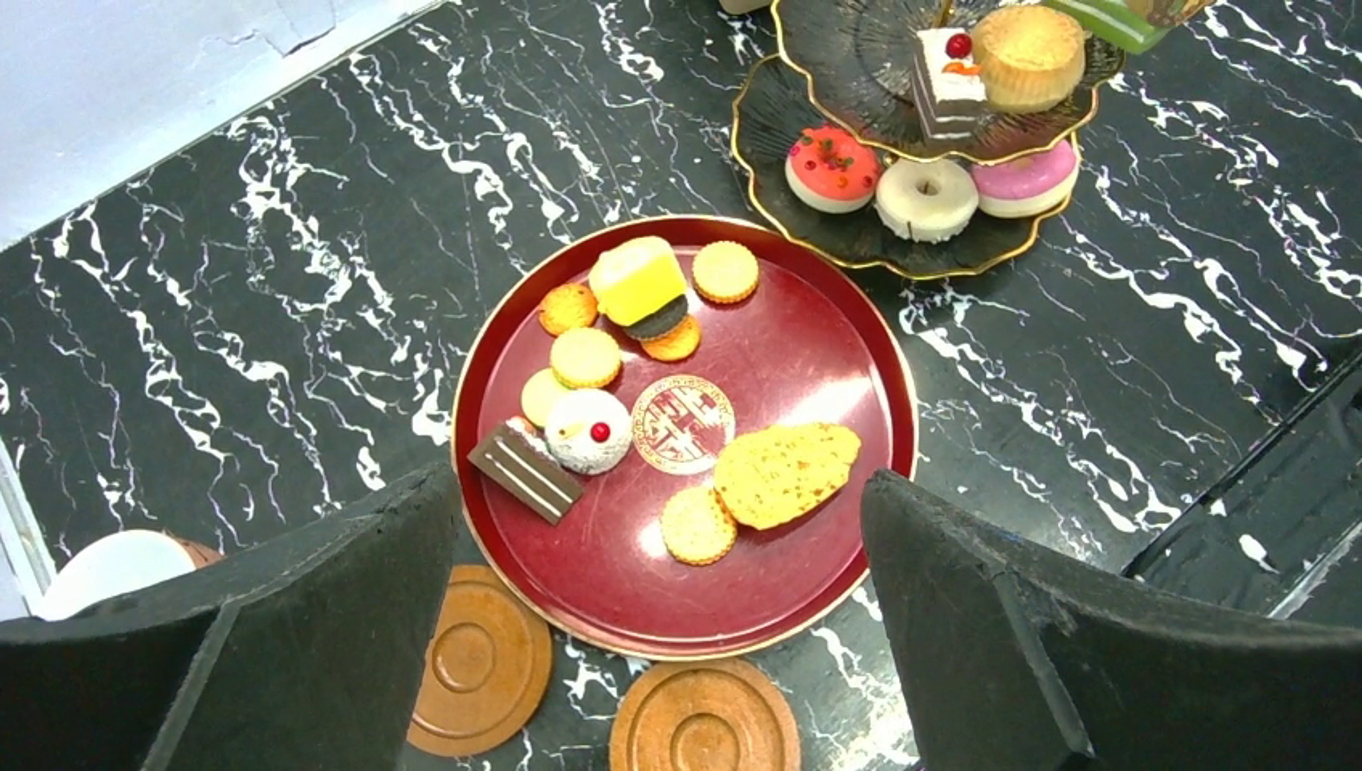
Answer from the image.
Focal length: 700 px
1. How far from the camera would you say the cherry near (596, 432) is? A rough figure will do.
17 inches
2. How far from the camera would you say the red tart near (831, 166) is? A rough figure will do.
20 inches
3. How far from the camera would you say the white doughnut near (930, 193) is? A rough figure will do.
19 inches
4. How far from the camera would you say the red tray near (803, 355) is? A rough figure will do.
19 inches
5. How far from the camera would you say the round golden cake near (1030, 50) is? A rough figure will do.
15 inches
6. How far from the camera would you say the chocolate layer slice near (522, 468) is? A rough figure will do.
17 inches
